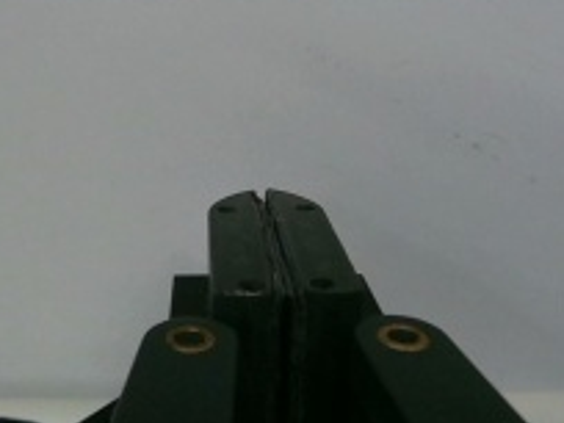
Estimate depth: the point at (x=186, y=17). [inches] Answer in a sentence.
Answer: The point at (x=186, y=17) lies at roughly 6.8 inches from the camera.
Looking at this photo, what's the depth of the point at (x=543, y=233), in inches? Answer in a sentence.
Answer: The camera sees the point at (x=543, y=233) at a depth of 5.7 inches.
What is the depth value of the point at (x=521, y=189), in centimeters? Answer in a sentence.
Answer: The point at (x=521, y=189) appears at a camera distance of 14.9 centimeters.
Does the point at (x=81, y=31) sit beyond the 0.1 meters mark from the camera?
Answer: Yes.
